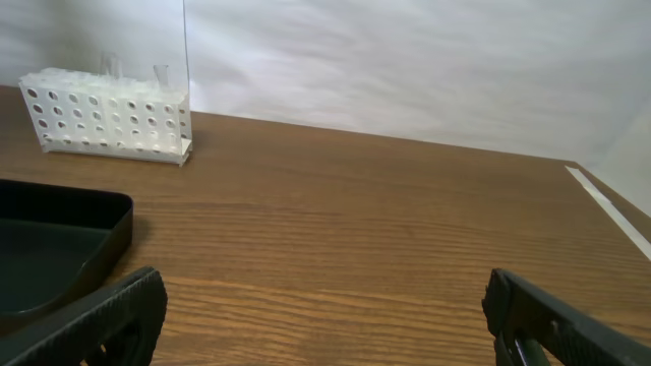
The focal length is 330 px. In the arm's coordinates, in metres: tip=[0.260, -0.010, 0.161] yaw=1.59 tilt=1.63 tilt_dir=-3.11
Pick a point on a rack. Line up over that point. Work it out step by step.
Rack: at (108, 118)
Where the gripper would land: below the image
Offset right in the image ~ -0.282 m
Offset up in the image ~ 0.309 m
Image right, in the arm's axes = (cos(yaw), sin(yaw)) = (cos(1.59), sin(1.59)) = (-0.019, 1.000)
Image up, in the arm's axes = (-sin(yaw), cos(yaw)) = (-1.000, -0.019)
Move = offset right * image right + offset up * image up = -0.282 * (-0.019, 1.000) + 0.309 * (-1.000, -0.019) = (-0.304, -0.288) m
New position = tip + move = (0.260, -0.010) + (-0.304, -0.288) = (-0.044, -0.298) m
Distance to move = sqrt((-0.304)**2 + (-0.288)**2) = 0.419 m
Lined up already (within 0.02 m)? 0.419 >= 0.02, so no
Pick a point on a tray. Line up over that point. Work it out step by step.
Tray: at (56, 244)
Where the gripper would land: below the image
Offset right in the image ~ -0.239 m
Offset up in the image ~ 0.147 m
Image right, in the arm's axes = (cos(yaw), sin(yaw)) = (cos(1.59), sin(1.59)) = (-0.019, 1.000)
Image up, in the arm's axes = (-sin(yaw), cos(yaw)) = (-1.000, -0.019)
Move = offset right * image right + offset up * image up = -0.239 * (-0.019, 1.000) + 0.147 * (-1.000, -0.019) = (-0.142, -0.242) m
New position = tip + move = (0.260, -0.010) + (-0.142, -0.242) = (0.118, -0.252) m
Distance to move = sqrt((-0.142)**2 + (-0.242)**2) = 0.281 m
Lined up already (within 0.02 m)? 0.281 >= 0.02, so no
